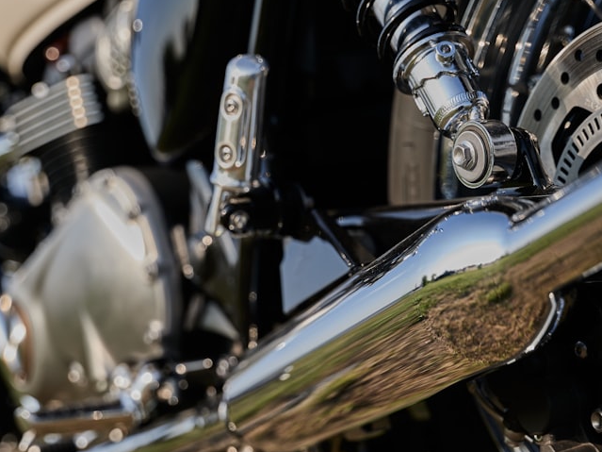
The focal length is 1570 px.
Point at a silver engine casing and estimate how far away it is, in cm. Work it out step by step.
Position in the image: (96, 292)
Opposite edges: (51, 406), (141, 174)
Size in the image = √((141 − 51)² + (406 − 174)²) = 249 px
Real size ≈ 25.7 cm
Depth = focal length × real size ÷ size in the image = 1570 × 25.7 ÷ 249 = 162.0 cm
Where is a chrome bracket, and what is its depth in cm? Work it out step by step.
Position in the image: (238, 147)
Opposite edges: (229, 230), (248, 55)
Size in the image = √((248 − 229)² + (230 − 55)²) = 176 px
Real size ≈ 15.3 cm
Depth = focal length × real size ÷ size in the image = 1570 × 15.3 ÷ 176 = 136.5 cm
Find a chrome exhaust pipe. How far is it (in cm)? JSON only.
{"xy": [433, 311], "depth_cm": 117.2}
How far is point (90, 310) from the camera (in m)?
1.620
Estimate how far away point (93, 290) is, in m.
1.614
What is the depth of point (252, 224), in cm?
138.5
